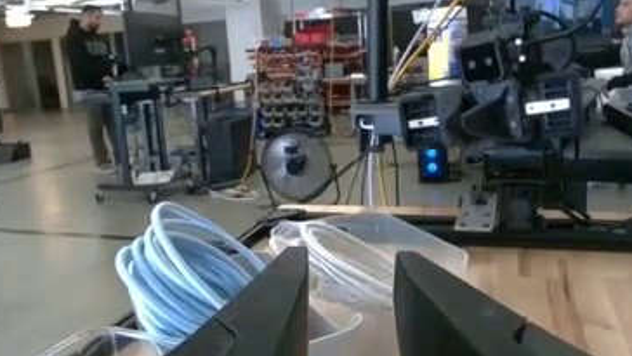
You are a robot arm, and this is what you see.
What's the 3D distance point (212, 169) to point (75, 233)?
Approx. 128.0cm
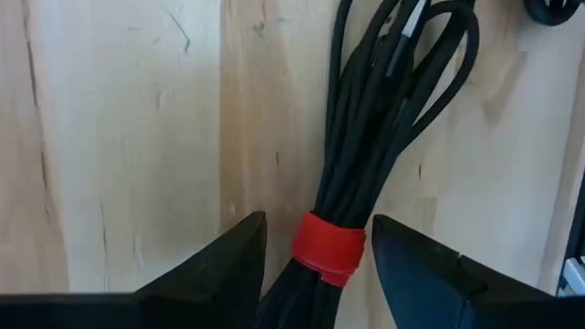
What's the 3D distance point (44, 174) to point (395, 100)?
Approx. 10.4cm
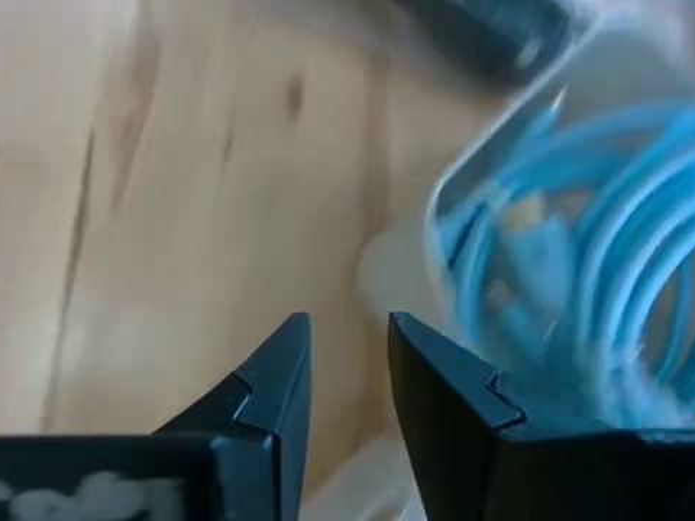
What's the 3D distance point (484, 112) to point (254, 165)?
Approx. 12.7cm
